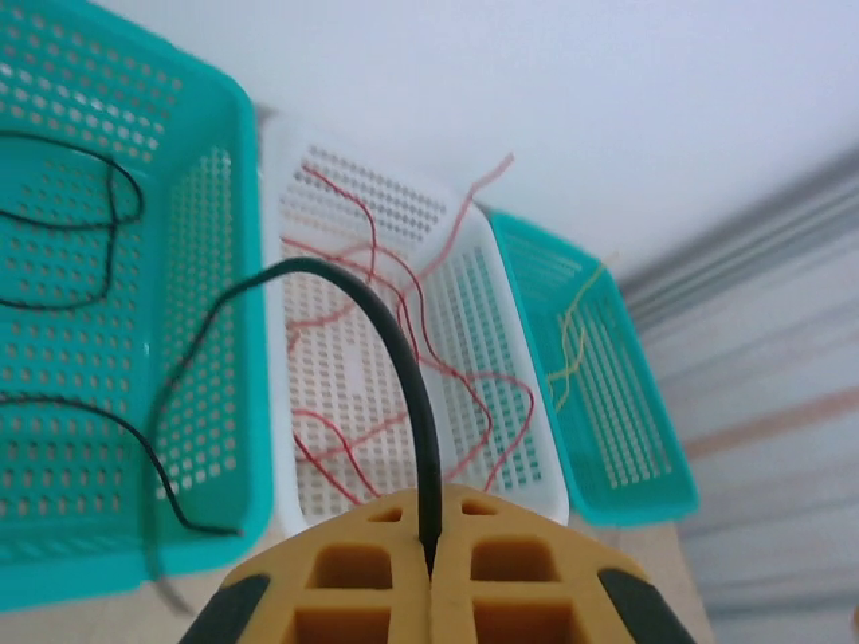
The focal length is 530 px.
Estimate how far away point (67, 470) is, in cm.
30.3
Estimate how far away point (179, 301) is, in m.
0.37
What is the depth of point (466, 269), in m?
0.56
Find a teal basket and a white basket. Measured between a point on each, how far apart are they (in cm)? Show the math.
Teal basket: pixel (627, 475), depth ≈ 65.5 cm
White basket: pixel (341, 376), depth ≈ 46.7 cm
Gap in the image plane ≈ 36.0 cm
Depth gap = 65.5 - 46.7 = 18.8 cm
Total distance = √(gap in the image plane² + depth gap²) = √(36.0² + 18.8²) = 40.6 cm
